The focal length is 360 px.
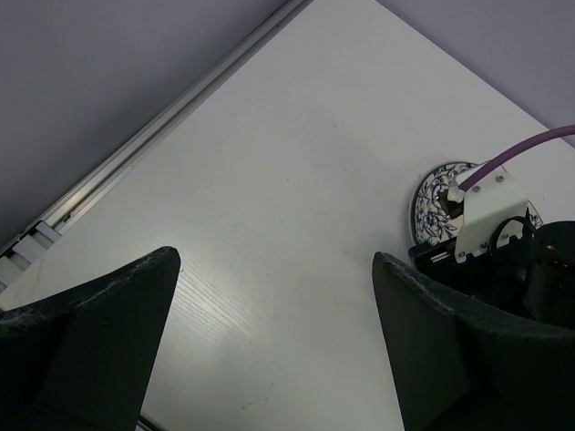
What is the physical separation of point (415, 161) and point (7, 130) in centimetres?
47.8

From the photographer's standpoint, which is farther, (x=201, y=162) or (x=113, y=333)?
(x=201, y=162)

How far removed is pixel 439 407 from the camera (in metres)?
0.087

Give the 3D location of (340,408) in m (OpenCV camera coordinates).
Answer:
(0.057, 0.207, 0.378)

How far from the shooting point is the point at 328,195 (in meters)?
0.465

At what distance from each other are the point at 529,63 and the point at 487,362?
0.675m

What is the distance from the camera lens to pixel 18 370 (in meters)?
0.061

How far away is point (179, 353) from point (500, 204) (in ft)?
1.072

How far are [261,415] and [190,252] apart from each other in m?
0.184

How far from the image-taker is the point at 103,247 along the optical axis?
1.239ft

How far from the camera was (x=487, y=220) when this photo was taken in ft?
0.955

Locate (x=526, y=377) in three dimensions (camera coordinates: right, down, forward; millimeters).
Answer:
(38, 26, 57)

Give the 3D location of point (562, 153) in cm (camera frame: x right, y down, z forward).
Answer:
(47.3, -10.6, 60.8)

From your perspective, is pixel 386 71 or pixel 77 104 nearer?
pixel 77 104

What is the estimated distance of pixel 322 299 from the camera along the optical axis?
0.416 meters

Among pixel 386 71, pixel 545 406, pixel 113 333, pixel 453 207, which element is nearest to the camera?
pixel 545 406

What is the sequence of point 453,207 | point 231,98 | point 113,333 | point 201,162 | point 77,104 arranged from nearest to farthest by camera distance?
point 113,333, point 453,207, point 77,104, point 201,162, point 231,98

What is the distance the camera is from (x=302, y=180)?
464 millimetres

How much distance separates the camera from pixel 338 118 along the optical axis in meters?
0.513

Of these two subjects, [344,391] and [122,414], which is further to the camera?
[344,391]

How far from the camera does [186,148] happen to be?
441 millimetres

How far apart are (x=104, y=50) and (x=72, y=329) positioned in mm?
349

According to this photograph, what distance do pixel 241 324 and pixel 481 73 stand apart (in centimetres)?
59.0
